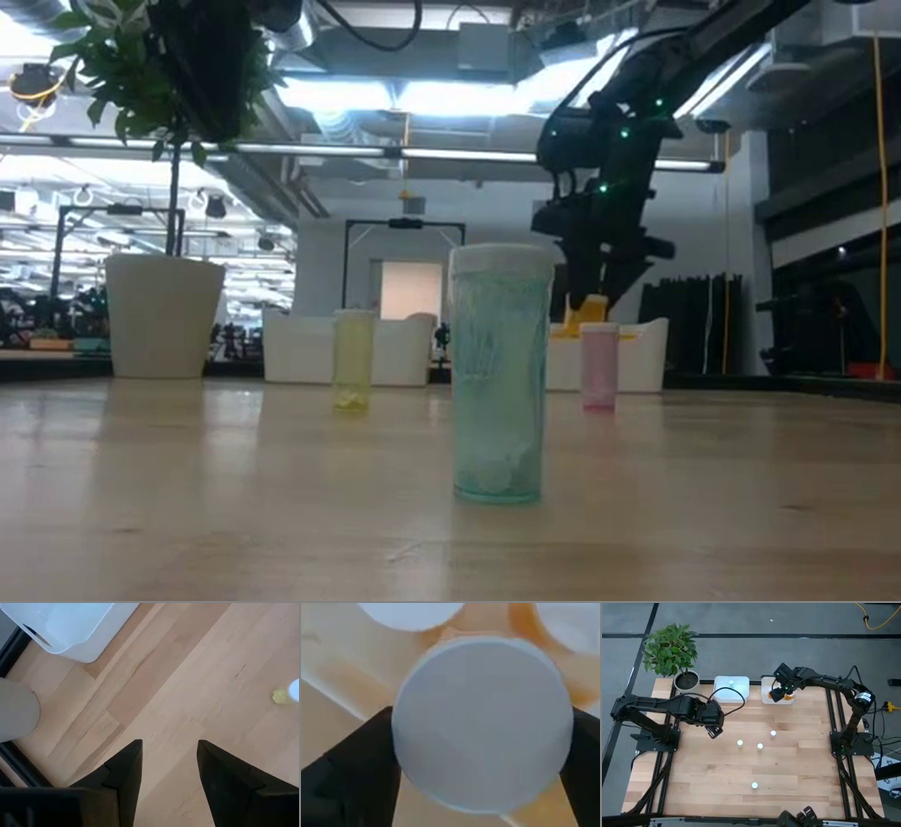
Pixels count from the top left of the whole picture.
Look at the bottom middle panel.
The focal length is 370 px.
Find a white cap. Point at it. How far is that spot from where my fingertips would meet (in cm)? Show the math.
Where the fingertips would meet: pixel (479, 723), depth ≈ 10.9 cm
White cap: pixel (481, 724), depth ≈ 9.1 cm
Ahead = object depth − fingertip depth = 9.1 − 10.9 = -1.8 cm
Right of the fingertips ≈ -0.1 cm
Down from the fingertips ≈ -0.3 cm
Distance = √(ahead² + right² + down²) = √((-1.8)² + (-0.1)² + (-0.3)²) = 1.8 cm
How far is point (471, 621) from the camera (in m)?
0.194
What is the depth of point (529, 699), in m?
0.091
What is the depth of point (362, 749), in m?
0.076
